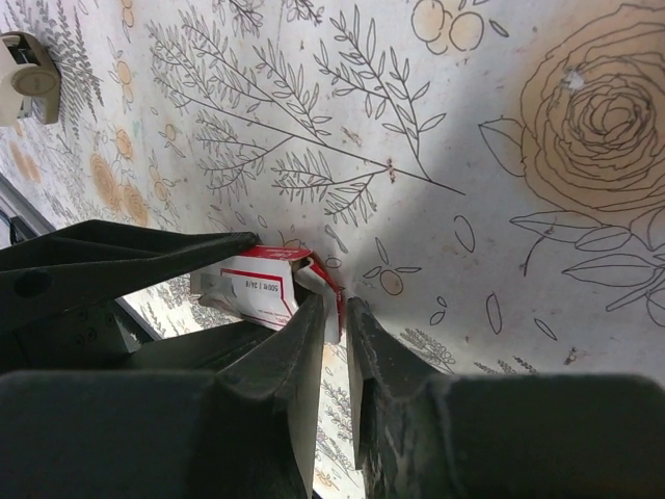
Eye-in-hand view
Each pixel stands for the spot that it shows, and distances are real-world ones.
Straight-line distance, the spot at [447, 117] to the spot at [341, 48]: 3.8 cm.
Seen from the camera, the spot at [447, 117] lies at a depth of 10.3 cm.
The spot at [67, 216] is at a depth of 36.9 cm.
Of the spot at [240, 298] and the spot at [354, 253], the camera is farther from the spot at [240, 298].
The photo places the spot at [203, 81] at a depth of 16.3 cm.
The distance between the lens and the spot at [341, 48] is 11.5 cm.
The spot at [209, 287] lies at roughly 18.1 cm from the camera.
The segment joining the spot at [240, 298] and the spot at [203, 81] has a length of 8.9 cm.
